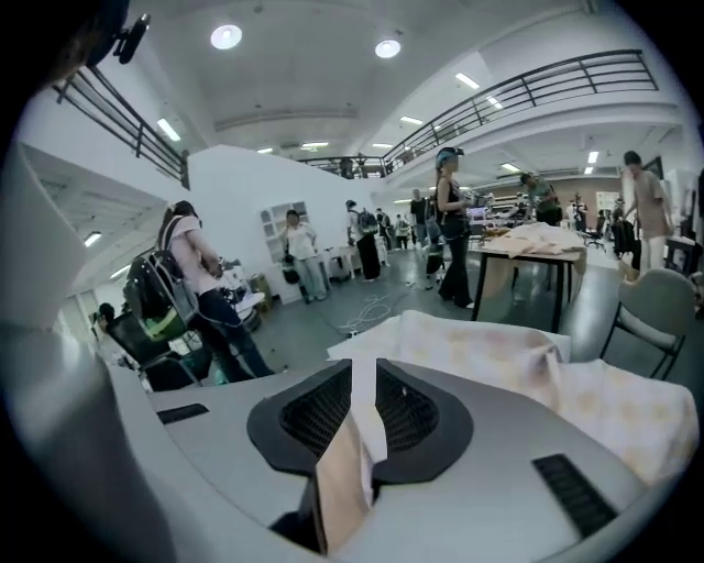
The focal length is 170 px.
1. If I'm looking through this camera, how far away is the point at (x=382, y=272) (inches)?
147.4 in
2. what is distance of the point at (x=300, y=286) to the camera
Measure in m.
3.168 m
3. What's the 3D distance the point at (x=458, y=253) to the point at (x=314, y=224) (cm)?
293.4 cm
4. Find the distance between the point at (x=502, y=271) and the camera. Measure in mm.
991 mm
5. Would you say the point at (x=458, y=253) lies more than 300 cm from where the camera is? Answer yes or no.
no
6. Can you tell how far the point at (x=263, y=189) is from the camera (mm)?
2826 mm
